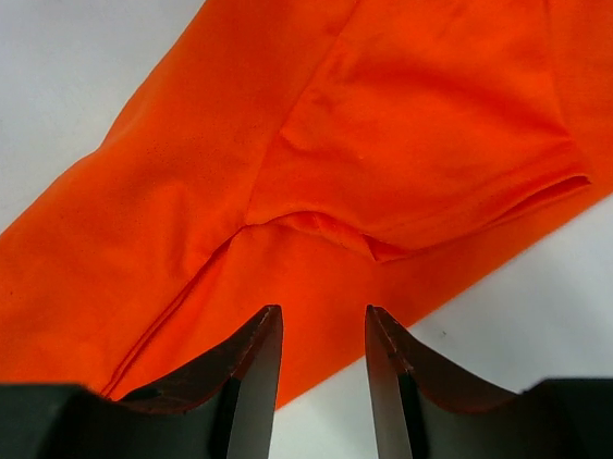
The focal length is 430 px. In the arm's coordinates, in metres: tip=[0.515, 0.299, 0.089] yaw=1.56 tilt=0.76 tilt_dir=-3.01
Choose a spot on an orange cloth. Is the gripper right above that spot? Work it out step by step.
Orange cloth: pixel (323, 157)
Where the gripper would land: (342, 284)
Gap right in the image ~ -0.007 m
Gap up in the image ~ 0.061 m
Image right, in the arm's axes = (cos(yaw), sin(yaw)) = (cos(1.56), sin(1.56)) = (0.011, 1.000)
Image up, in the arm's axes = (-sin(yaw), cos(yaw)) = (-1.000, 0.011)
Move = gap right * image right + gap up * image up = -0.007 * (0.011, 1.000) + 0.061 * (-1.000, 0.011) = (-0.061, -0.006) m
Target = tip + move = (0.515, 0.299) + (-0.061, -0.006) = (0.454, 0.293) m
Distance to move = sqrt((-0.061)**2 + (-0.006)**2) = 0.061 m
Lined up (within 0.02 m)? 0.061 >= 0.02, so no
